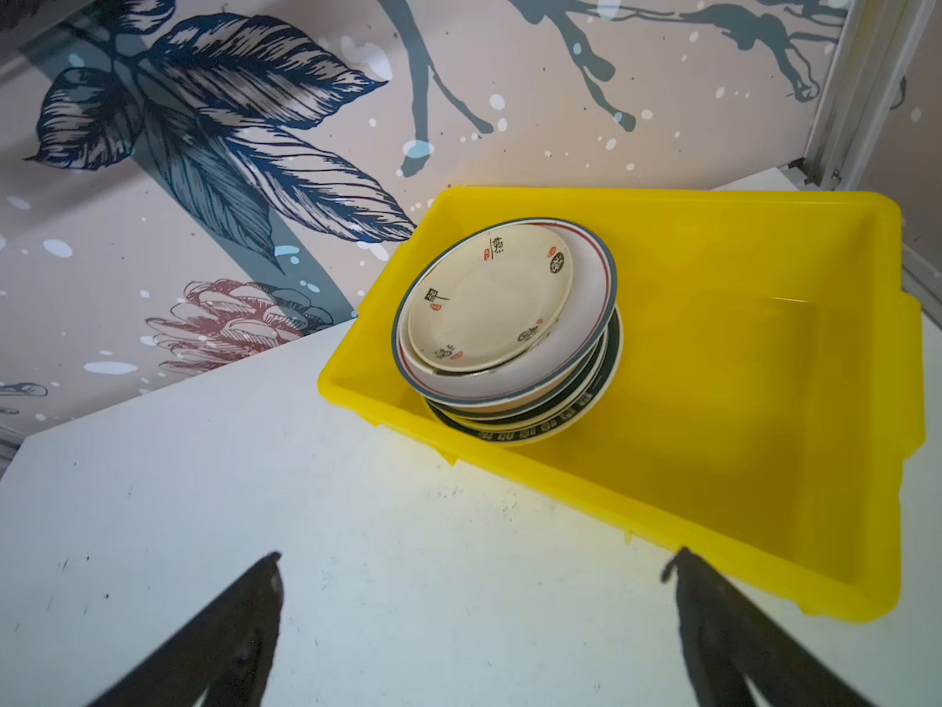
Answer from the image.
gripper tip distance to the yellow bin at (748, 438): 278 millimetres.
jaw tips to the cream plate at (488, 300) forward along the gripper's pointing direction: 274 millimetres.
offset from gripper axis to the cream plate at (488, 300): 6 millimetres right; 35 millimetres down.
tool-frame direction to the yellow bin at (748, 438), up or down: Down.
